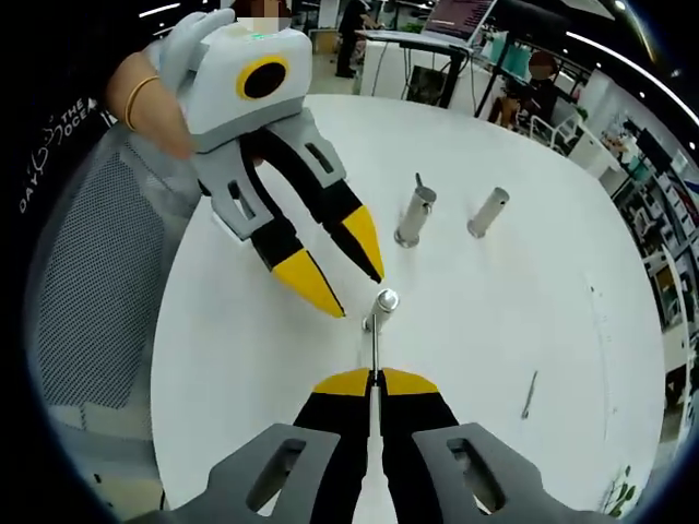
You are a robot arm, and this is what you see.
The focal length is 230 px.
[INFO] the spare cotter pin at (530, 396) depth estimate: 0.160 meters
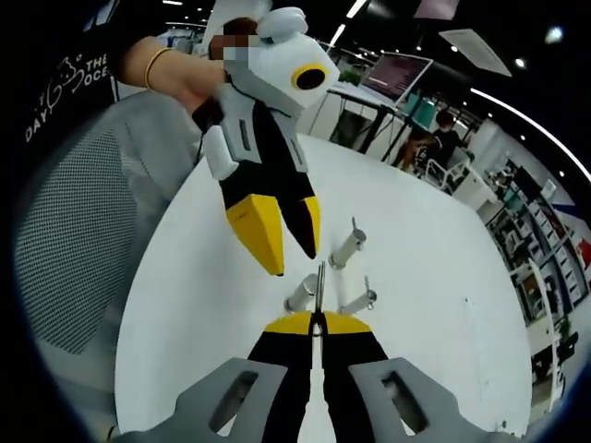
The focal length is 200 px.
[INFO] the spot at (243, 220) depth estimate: 0.103 meters
